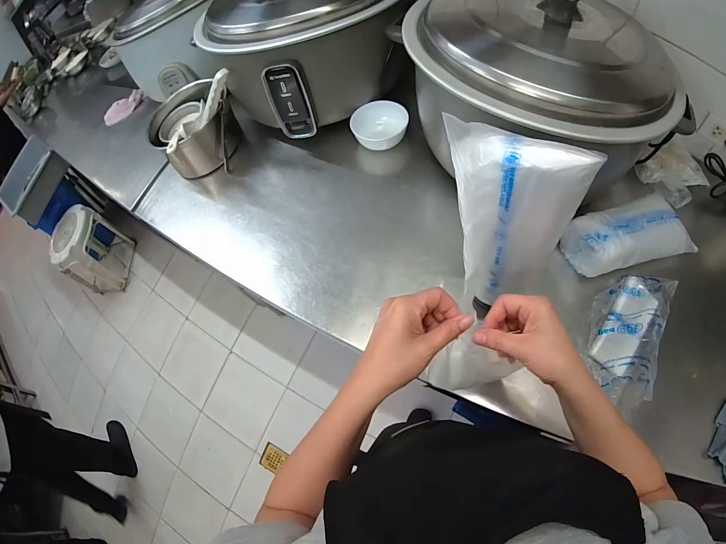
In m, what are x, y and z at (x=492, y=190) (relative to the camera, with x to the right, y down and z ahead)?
(0.111, -0.072, 0.302)

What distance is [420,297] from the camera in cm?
31.8

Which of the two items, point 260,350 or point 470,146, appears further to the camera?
point 260,350

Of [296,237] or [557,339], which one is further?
[296,237]

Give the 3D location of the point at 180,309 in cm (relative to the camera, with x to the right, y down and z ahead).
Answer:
(-84.8, 16.6, 153.4)

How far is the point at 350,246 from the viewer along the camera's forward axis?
1.937ft

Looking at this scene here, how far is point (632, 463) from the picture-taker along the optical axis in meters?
0.26

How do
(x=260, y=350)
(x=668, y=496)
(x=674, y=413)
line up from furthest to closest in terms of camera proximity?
(x=260, y=350) → (x=674, y=413) → (x=668, y=496)

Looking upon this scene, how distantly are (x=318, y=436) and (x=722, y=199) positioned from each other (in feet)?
2.84

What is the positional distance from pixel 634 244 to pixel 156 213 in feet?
2.90

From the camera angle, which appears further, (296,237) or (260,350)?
(260,350)

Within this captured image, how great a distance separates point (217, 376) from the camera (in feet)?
4.62

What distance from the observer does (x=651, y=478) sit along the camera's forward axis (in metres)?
0.25

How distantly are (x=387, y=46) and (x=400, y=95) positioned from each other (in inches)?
6.43

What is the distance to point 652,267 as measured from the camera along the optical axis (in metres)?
0.48

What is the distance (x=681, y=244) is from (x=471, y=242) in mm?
414

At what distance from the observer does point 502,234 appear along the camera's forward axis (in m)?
0.34

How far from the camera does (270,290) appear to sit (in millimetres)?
586

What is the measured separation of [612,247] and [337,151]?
521mm

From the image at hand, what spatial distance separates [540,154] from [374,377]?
9.20 inches

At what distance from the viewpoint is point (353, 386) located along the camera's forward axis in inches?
12.51

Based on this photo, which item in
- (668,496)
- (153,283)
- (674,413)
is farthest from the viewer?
(153,283)

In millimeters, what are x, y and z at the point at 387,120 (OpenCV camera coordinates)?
(38, -285, 654)
